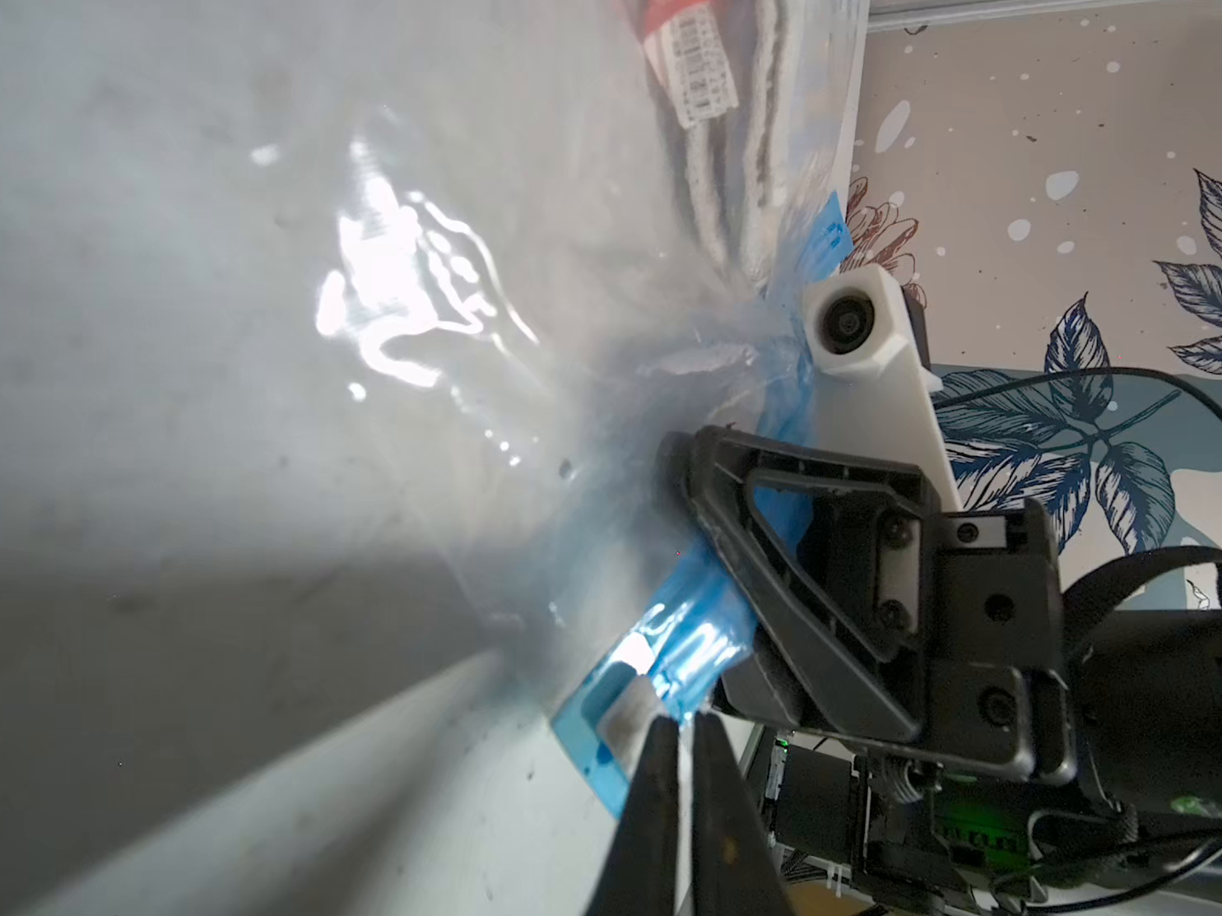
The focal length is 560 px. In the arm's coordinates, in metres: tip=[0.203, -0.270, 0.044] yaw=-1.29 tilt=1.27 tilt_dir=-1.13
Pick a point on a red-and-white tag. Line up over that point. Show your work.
Red-and-white tag: pixel (667, 48)
Going straight down, the gripper lands at: (524, 693)
Offset right in the picture ≈ 0.051 m
Offset up in the picture ≈ 0.110 m
Picture right, in the arm's axes = (cos(yaw), sin(yaw)) = (cos(-1.29), sin(-1.29)) = (0.277, -0.961)
Picture up, in the arm's axes = (-sin(yaw), cos(yaw)) = (0.961, 0.277)
Move = offset right · picture right + offset up · picture up = 0.051 · (0.277, -0.961) + 0.110 · (0.961, 0.277) = (0.120, -0.019) m
New position = tip + move = (0.203, -0.270) + (0.120, -0.019) = (0.323, -0.289) m
Length of the move = √(0.120² + (-0.019)²) = 0.121 m
Lined up before moving (within 0.02 m)? 0.121 ≥ 0.02, so no
